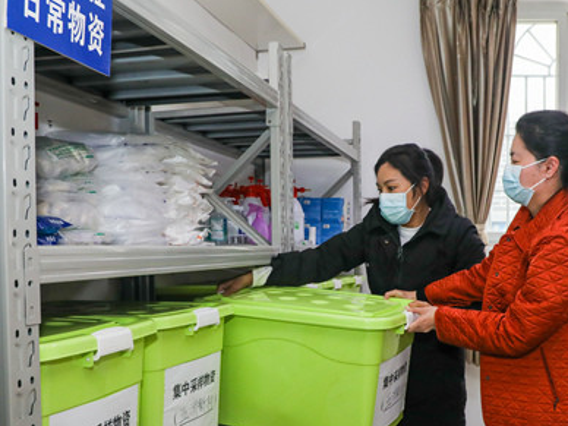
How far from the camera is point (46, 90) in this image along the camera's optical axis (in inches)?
74.8

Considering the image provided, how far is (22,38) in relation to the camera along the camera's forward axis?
0.92m

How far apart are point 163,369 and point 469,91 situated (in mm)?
2900

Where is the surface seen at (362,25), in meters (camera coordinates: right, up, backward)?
(0.46, 1.08, -3.89)

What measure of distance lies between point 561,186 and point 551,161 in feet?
0.24

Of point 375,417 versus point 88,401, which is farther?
point 375,417

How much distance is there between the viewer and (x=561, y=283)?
4.89 ft

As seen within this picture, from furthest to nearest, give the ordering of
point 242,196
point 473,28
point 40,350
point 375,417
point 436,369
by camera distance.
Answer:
point 473,28 > point 242,196 > point 436,369 > point 375,417 > point 40,350

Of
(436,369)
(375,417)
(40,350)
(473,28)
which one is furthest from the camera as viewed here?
(473,28)

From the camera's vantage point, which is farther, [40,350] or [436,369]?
[436,369]

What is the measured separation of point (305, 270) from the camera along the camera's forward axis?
2.00 m

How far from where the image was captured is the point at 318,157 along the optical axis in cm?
366

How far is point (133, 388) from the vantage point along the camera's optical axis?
3.83ft

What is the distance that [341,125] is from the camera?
3.89 meters

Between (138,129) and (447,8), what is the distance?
2170mm

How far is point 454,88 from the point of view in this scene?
3.72 meters

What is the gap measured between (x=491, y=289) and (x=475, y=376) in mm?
2156

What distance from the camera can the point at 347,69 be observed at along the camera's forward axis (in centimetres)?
390

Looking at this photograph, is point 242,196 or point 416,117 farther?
point 416,117

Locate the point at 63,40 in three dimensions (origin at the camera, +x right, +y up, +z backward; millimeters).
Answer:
(-314, 247, -994)

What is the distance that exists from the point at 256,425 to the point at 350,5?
9.63ft

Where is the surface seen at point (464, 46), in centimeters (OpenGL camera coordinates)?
(102, 93, -371)

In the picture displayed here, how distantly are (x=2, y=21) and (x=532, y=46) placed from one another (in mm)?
3705
